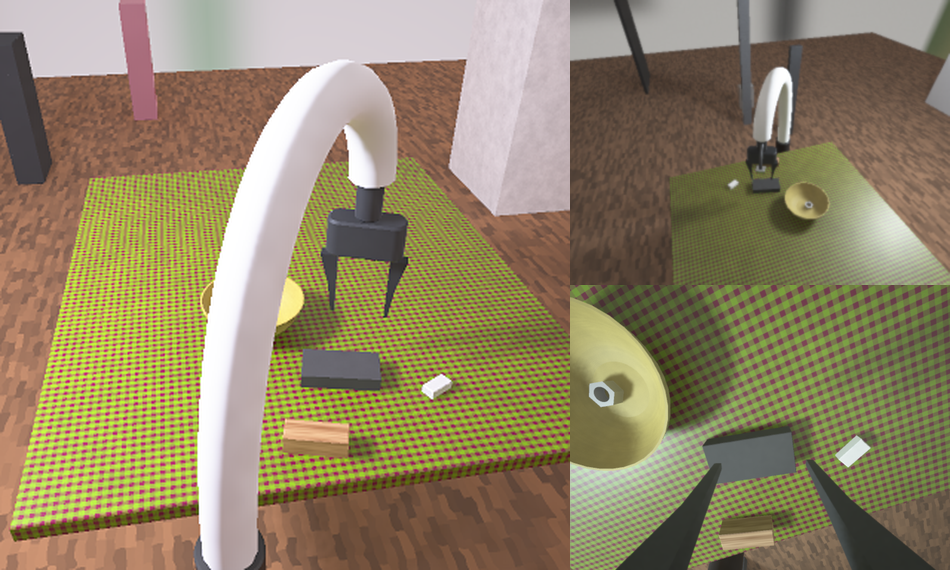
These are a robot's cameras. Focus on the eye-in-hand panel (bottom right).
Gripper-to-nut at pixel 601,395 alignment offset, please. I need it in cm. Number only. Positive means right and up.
-22.9, 5.3
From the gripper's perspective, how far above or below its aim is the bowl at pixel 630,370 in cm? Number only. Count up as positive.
8.7
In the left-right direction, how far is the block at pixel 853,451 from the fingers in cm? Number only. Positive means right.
14.1
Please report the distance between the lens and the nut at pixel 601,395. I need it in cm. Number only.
23.8
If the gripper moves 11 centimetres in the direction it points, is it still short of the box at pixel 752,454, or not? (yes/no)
no
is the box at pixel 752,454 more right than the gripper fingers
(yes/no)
no
